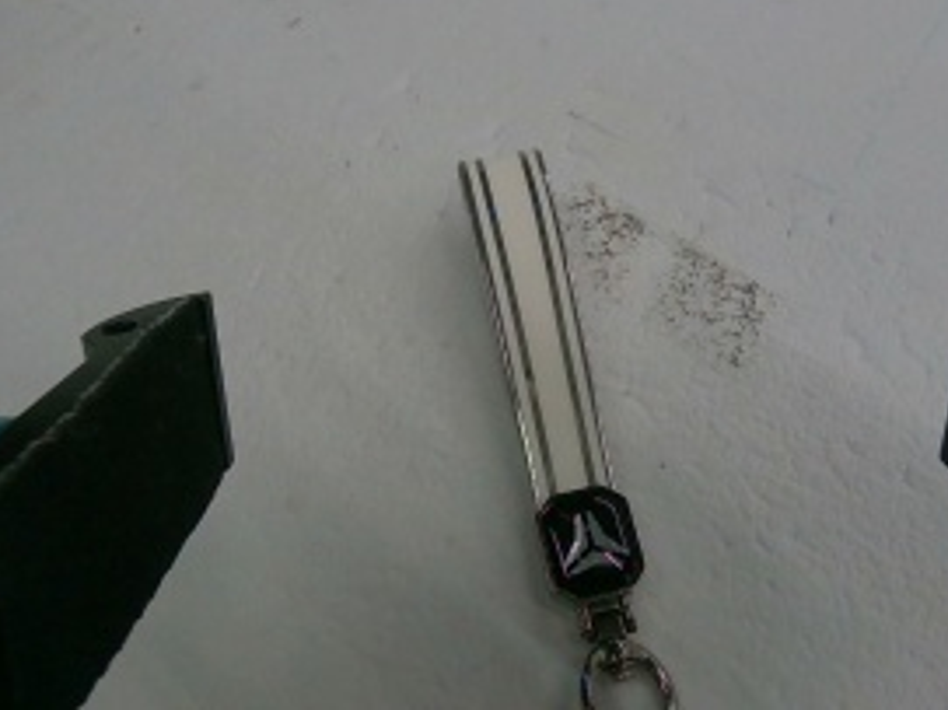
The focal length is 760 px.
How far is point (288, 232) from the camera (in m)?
0.170
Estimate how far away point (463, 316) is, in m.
0.158
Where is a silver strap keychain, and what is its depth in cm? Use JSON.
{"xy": [582, 515], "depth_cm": 12.7}
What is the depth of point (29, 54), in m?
0.204
